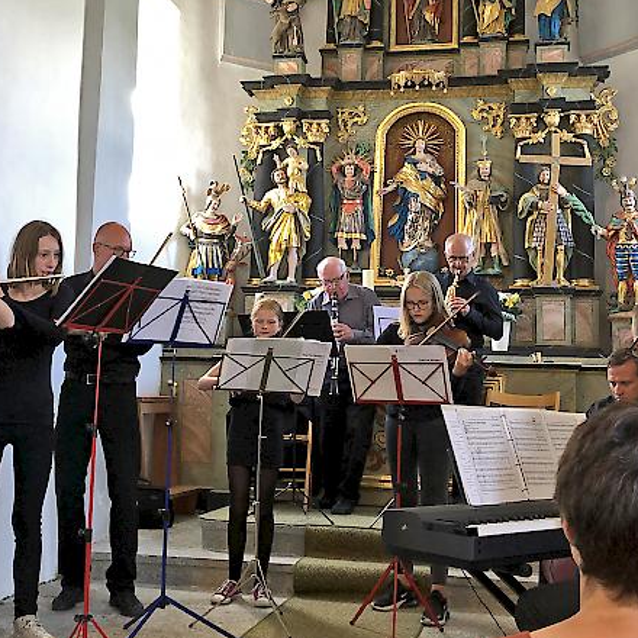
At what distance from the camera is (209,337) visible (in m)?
4.77

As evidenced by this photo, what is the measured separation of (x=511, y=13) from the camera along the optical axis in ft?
35.9

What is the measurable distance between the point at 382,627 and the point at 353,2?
7894 millimetres

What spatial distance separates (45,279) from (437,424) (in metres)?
2.06

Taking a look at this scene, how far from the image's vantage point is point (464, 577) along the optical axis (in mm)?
5680

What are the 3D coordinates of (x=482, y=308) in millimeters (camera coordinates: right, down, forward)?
(946, -65, 6026)

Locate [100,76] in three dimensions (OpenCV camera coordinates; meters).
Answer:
(-1.50, -1.67, 7.00)

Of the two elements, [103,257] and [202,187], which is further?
[202,187]

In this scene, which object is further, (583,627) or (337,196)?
(337,196)

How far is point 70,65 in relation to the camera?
668 centimetres

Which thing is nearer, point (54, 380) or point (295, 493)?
point (54, 380)

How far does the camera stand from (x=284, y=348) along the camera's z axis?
16.0ft

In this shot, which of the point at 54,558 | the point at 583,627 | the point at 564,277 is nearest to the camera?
the point at 583,627

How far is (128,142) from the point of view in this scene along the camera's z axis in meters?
7.64

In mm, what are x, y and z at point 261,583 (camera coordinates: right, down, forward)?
(-288, 1321, 5219)

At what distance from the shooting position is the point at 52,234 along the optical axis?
14.9 ft

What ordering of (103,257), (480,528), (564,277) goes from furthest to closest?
(564,277)
(103,257)
(480,528)

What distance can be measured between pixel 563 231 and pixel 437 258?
1.28m

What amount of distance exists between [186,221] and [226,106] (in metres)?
1.52

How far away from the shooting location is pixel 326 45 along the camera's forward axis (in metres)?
11.3

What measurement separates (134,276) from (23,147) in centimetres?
240

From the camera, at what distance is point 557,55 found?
1051cm

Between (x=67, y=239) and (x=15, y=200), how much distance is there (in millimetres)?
864
